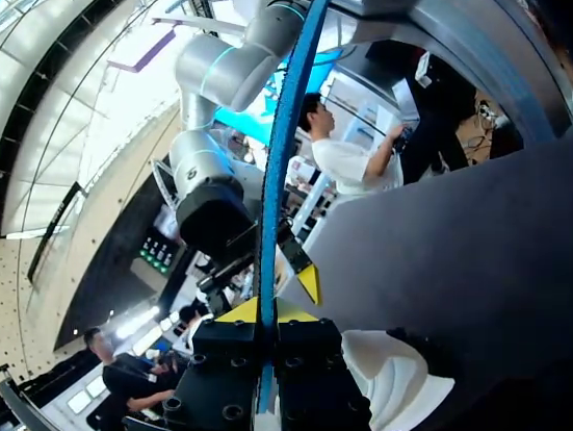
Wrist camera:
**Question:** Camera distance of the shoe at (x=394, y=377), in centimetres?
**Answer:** around 11.7 cm

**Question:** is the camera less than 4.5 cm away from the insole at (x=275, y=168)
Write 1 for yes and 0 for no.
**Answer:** 0

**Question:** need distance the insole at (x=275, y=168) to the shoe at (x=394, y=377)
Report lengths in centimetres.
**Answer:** around 16.8 cm

